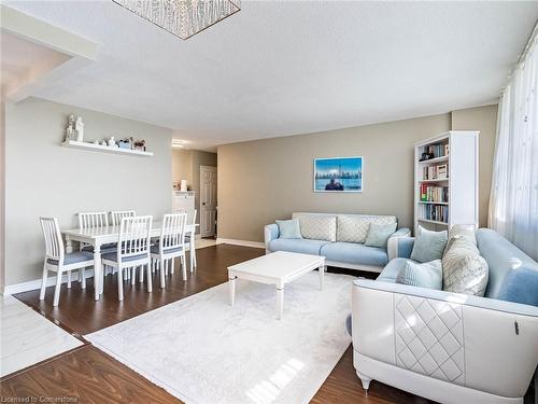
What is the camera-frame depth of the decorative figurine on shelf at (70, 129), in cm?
385.4
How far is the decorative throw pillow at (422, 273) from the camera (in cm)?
175.9
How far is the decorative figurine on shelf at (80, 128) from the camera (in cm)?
387.3
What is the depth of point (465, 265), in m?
1.67
